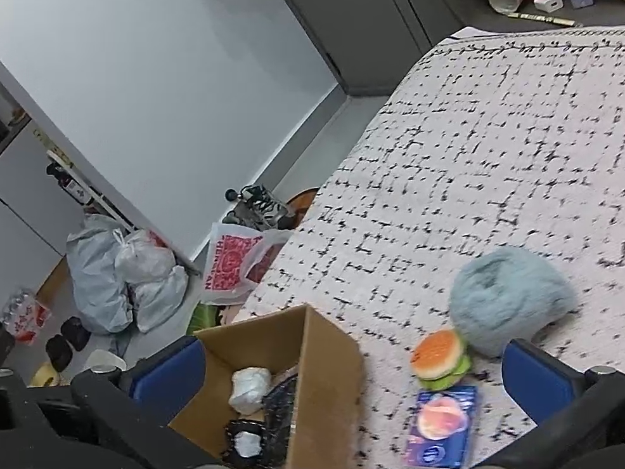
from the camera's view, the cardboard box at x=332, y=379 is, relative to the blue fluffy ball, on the left.
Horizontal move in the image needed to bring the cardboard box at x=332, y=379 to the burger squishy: right.
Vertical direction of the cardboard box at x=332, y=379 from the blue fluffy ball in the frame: down
